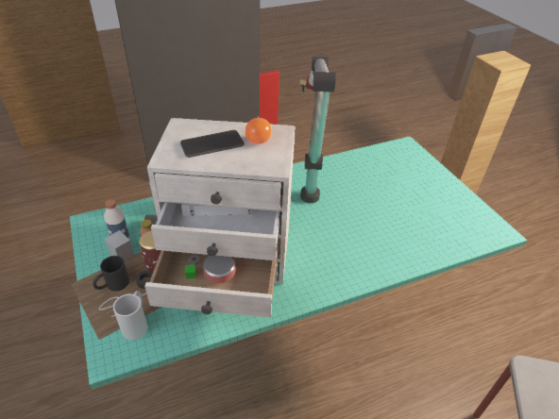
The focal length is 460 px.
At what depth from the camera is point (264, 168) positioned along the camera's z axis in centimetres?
110.5

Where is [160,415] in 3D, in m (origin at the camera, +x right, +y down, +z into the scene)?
(-0.512, 0.891, 1.957)

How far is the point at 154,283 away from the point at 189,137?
1.269ft

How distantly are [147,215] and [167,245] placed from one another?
40.6cm

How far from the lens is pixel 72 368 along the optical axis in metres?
2.10

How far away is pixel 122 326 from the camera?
115.6 centimetres

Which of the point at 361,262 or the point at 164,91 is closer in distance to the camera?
the point at 361,262

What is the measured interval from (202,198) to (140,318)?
1.143ft

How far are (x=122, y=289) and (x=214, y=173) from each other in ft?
1.61

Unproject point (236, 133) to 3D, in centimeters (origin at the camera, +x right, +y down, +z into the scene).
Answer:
(-11.3, -19.8, 119.8)

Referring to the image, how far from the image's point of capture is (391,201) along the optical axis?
5.378 feet

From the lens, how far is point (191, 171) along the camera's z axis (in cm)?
109.1

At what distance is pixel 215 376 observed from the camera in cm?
210.2

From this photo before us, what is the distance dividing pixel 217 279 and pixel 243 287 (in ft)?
0.23

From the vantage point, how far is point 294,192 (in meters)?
1.66

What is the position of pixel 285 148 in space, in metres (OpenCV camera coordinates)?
(0.015, -0.154, 1.168)

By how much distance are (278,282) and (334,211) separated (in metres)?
0.37

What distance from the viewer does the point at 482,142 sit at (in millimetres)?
2541

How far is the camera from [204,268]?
47.00 inches
